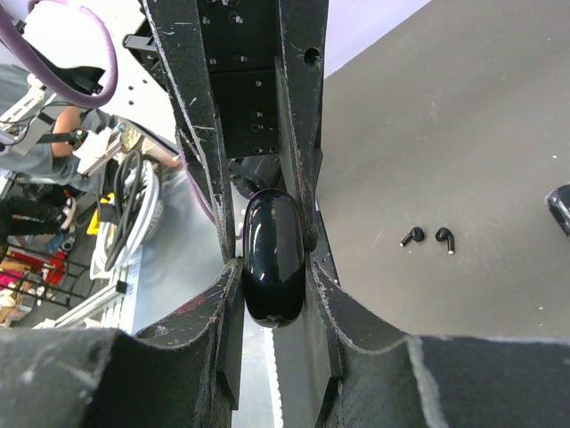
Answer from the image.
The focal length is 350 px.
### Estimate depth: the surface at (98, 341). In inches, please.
Roughly 1.3 in.

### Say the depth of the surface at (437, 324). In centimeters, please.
The depth is 37.3 cm.

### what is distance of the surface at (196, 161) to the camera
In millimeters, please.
Somewhere near 191 mm.

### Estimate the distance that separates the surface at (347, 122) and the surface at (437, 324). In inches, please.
Roughly 14.5 in in a straight line.

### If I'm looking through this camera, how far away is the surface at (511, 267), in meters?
Roughly 0.354 m from the viewpoint.

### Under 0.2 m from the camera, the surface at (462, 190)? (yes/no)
no

